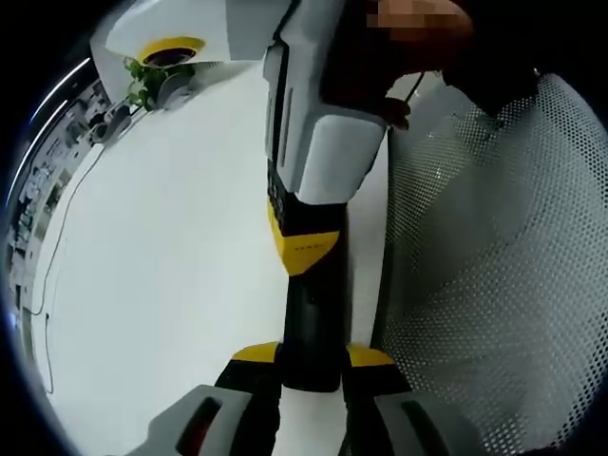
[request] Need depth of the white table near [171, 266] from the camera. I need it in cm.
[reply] 14.8 cm
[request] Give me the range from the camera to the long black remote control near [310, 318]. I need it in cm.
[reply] 11.6 cm
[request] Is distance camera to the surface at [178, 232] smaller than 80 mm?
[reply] no
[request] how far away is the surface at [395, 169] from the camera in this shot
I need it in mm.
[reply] 188 mm
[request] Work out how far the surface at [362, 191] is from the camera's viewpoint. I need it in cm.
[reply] 17.5 cm
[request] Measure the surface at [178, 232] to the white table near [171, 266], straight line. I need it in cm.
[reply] 3.5 cm
